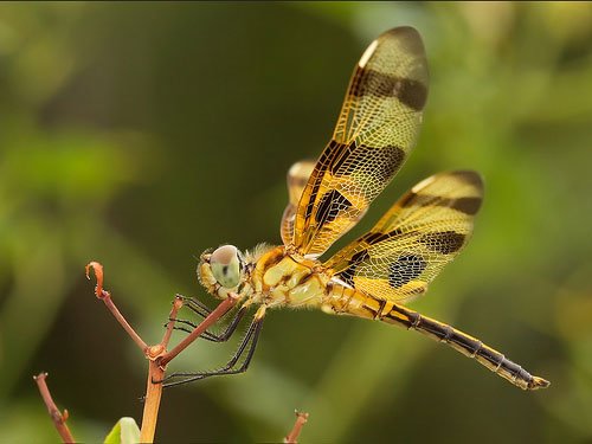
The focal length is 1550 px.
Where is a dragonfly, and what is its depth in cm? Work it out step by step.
Position in the image: (341, 207)
Edge pixels: (242, 371), (423, 44)
Apparent size = sqrt((423 - 242)^2 + (371 - 44)^2) = 374 px
Physical size ≈ 3.9 cm
Distance from the camera = focal length * physical size / apparent size = 1550 * 3.9 / 374 = 16.2 cm
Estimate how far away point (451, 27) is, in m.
0.194
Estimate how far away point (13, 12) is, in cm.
19.5
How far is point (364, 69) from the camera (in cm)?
15.3
